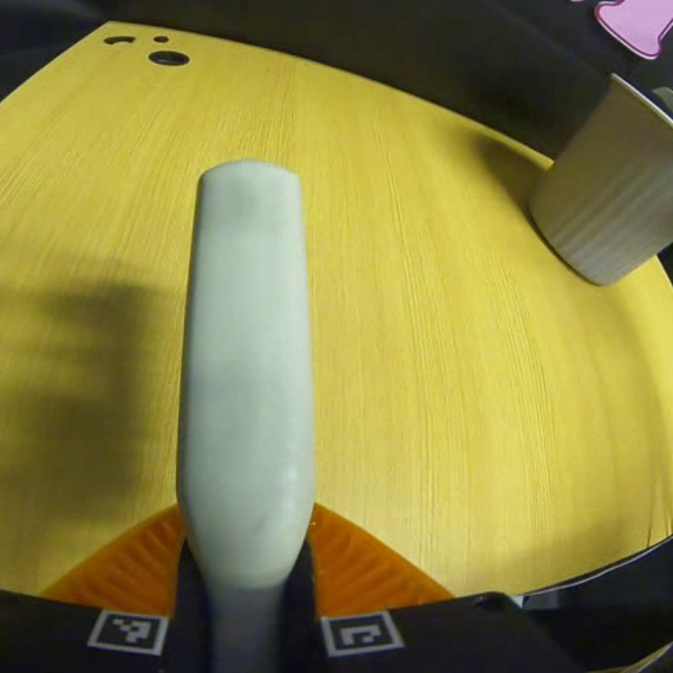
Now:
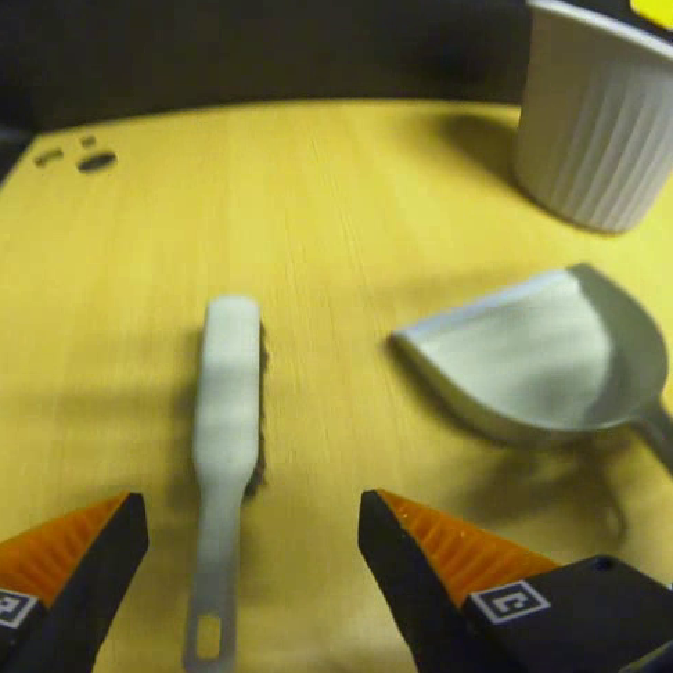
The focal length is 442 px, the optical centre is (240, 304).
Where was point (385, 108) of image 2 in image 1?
[435, 112]
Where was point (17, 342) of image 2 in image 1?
[62, 193]
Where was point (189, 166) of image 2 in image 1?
[259, 94]
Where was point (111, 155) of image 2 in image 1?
[183, 57]
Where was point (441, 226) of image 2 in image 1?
[465, 220]
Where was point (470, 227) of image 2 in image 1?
[487, 230]
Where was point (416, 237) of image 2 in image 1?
[445, 221]
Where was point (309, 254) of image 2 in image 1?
[359, 202]
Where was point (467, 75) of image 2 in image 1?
[519, 112]
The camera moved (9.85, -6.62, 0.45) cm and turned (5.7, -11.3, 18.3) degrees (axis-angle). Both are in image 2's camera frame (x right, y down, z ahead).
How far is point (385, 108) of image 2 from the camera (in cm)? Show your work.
In image 1: (435, 112)
Lens distortion: too large to triangulate
Estimated depth ≈ 58.9 cm
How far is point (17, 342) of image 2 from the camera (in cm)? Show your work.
In image 1: (62, 193)
Lens distortion: too large to triangulate
Estimated depth ≈ 35.0 cm
